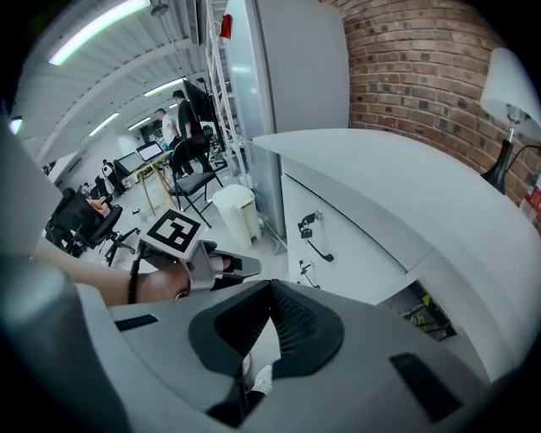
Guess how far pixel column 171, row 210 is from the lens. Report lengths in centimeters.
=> 14.8 cm or so.
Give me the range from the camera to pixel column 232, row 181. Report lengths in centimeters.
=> Somewhere near 189.2 cm.
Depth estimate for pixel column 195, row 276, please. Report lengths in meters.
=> Approximately 0.122 m.
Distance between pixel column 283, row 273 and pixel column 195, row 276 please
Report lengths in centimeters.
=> Around 70.0 cm, point to point.
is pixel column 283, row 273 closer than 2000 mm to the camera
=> Yep.
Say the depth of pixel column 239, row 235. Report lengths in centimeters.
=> It's roughly 84.5 cm from the lens.
